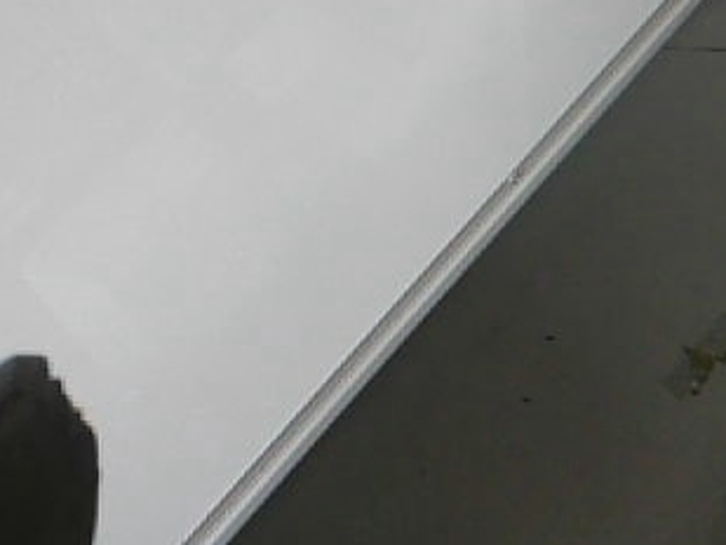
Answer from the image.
From where the camera sits, does the small scrap at (710,355) lie nearer than the spot at pixel (412,315)? (yes/no)
Answer:
No
From where the camera sits, does the spot at pixel (102,226) lie nearer than the spot at pixel (550,381)? (yes/no)
Answer:
Yes
From where the camera sits, does the spot at pixel (52,189) lie nearer than the spot at pixel (605,283)? (yes/no)
Answer:
Yes
